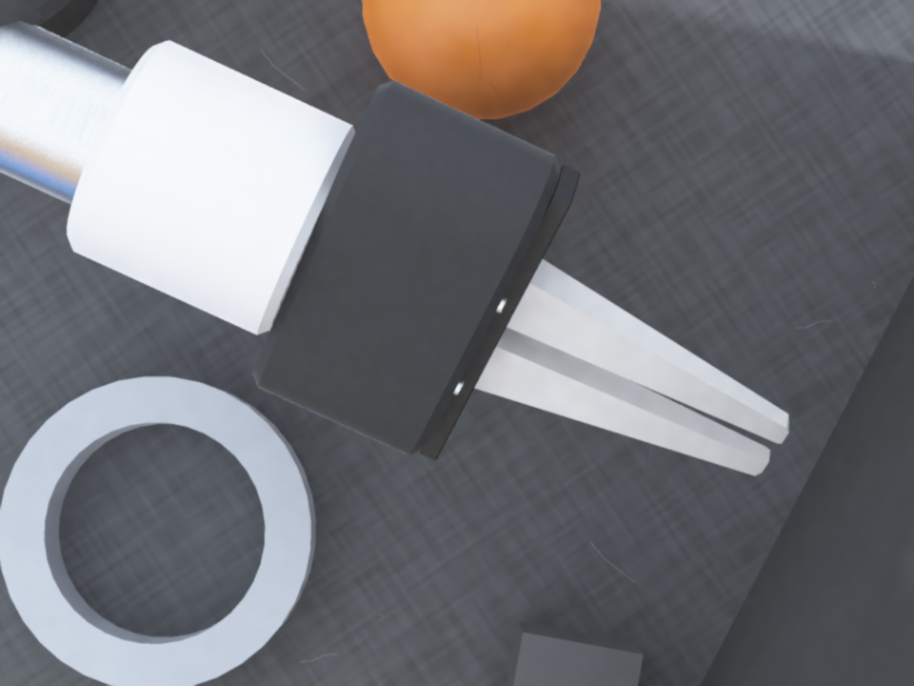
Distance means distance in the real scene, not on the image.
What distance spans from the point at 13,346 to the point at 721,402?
0.853 ft

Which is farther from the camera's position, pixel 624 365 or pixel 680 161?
pixel 680 161

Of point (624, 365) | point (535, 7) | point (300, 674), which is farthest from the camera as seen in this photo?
point (300, 674)

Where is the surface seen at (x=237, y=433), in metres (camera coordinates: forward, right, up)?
(0.631, -0.076, -0.031)

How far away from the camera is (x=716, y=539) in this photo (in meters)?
0.654

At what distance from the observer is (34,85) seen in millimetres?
532

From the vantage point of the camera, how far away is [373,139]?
516 millimetres

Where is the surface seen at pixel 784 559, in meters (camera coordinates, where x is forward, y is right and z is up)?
(0.623, 0.111, -0.074)

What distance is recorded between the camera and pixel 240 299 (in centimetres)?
53.5

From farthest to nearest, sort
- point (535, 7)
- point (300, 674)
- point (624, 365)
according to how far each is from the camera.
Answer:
point (300, 674) → point (535, 7) → point (624, 365)

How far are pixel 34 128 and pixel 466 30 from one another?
0.145m

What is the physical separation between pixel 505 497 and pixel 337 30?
180mm

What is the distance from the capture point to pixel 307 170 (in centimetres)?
52.7

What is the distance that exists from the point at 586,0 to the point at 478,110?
51 millimetres

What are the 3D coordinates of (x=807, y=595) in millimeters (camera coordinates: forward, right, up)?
(561, 108, -78)

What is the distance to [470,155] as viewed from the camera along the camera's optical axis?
52.0cm

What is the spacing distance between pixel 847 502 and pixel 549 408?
0.099 m

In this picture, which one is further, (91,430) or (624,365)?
(91,430)

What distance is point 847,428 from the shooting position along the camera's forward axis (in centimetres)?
63.3

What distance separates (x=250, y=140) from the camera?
0.526 m

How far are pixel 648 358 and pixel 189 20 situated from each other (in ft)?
0.745

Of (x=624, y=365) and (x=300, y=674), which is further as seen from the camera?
(x=300, y=674)

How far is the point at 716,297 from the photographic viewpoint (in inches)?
25.95
